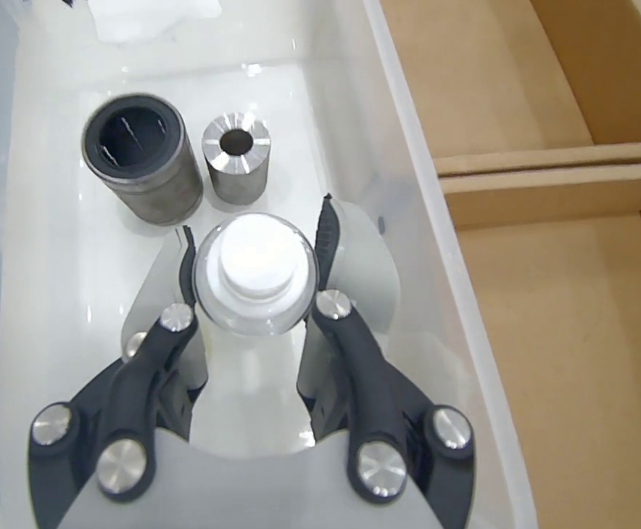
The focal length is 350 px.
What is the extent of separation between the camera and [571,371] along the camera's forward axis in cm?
24.3

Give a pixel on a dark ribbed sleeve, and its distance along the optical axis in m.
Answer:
[141,168], 0.151 m

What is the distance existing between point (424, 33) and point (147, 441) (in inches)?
12.94

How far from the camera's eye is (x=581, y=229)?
10.38 inches

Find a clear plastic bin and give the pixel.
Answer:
(396, 99)

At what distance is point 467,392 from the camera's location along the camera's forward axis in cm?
13.7

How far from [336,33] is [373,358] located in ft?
0.63

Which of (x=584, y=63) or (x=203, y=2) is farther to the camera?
(x=584, y=63)

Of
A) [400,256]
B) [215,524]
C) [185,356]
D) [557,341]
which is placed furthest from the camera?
[557,341]

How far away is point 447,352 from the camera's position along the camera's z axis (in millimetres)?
144

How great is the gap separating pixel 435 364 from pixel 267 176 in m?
0.15

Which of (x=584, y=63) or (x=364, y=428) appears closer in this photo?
(x=364, y=428)

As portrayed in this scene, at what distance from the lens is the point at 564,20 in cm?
27.8

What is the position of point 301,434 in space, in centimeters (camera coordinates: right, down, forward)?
(-1.3, 9.9, 21.2)

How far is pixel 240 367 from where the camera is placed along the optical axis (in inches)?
8.32

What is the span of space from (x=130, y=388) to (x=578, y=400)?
271 mm

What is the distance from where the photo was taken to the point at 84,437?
0.07 m

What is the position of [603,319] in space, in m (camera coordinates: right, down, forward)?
(0.189, 0.037, 0.255)

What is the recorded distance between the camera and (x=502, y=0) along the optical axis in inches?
11.64
